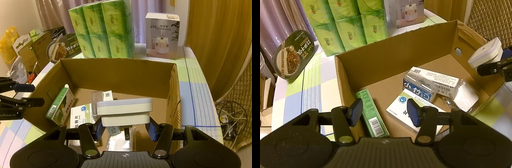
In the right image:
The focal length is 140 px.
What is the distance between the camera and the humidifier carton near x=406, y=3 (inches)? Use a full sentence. Measured from the camera, the humidifier carton near x=406, y=3 is 18.6 in away.
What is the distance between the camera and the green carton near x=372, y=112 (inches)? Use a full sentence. Measured from the camera, the green carton near x=372, y=112 is 9.7 in away.
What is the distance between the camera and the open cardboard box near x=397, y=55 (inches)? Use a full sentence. Measured from the camera, the open cardboard box near x=397, y=55 is 12.6 in away.
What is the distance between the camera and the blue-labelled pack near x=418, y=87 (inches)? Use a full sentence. Measured from the camera, the blue-labelled pack near x=418, y=87 is 11.0 in away.
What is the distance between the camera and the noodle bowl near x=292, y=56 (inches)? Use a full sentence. Measured from the camera, the noodle bowl near x=292, y=56 is 15.0 in away.
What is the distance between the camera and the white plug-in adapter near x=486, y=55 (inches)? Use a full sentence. Measured from the camera, the white plug-in adapter near x=486, y=55 is 6.5 in away.
